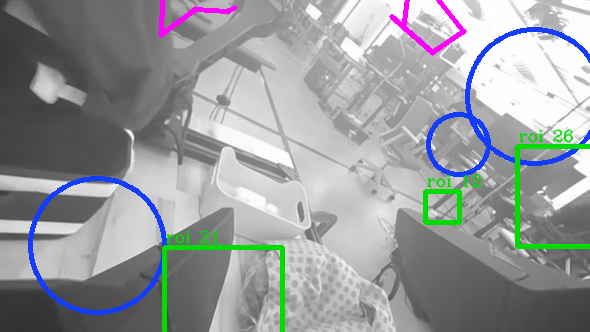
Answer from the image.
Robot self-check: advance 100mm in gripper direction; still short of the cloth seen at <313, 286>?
yes
